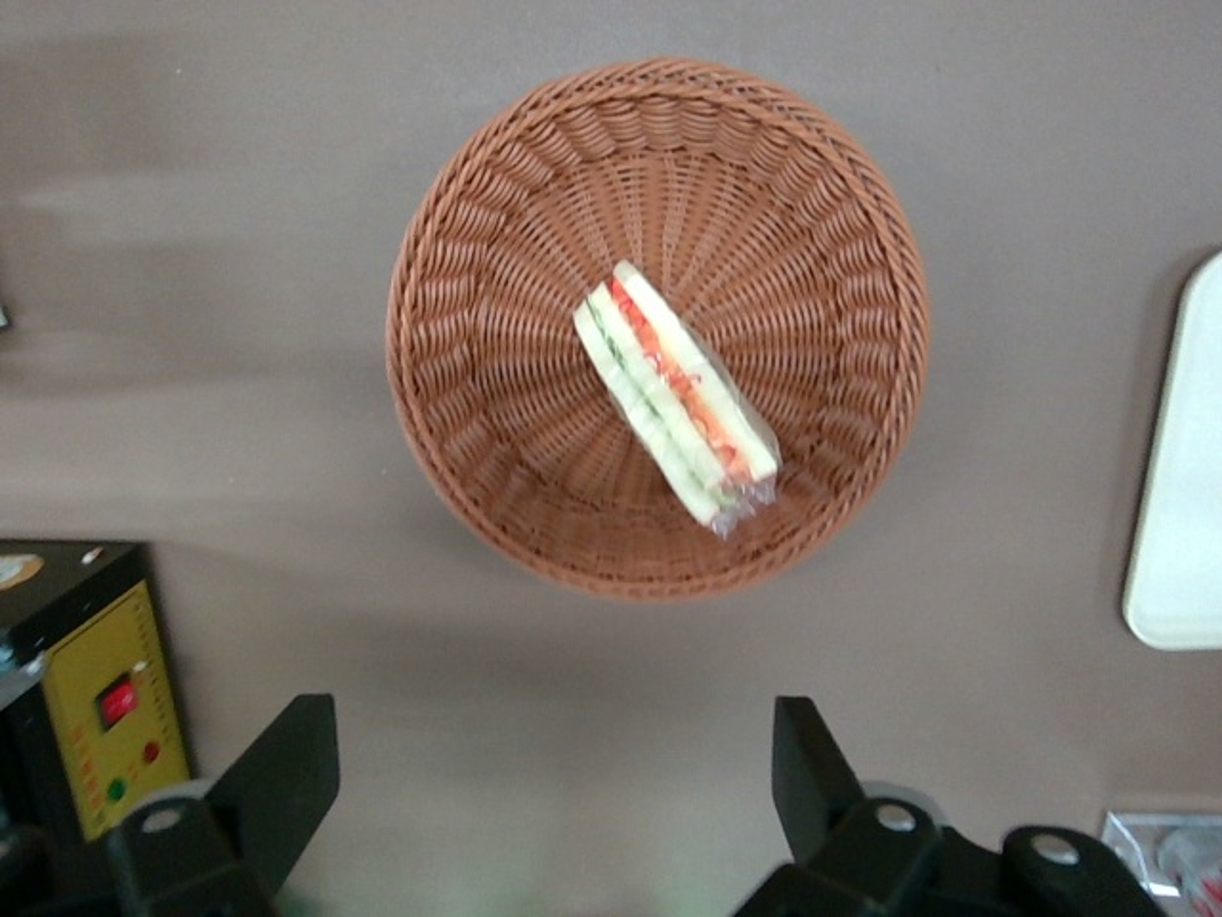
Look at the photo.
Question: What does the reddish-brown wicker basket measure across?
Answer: 28.7 cm.

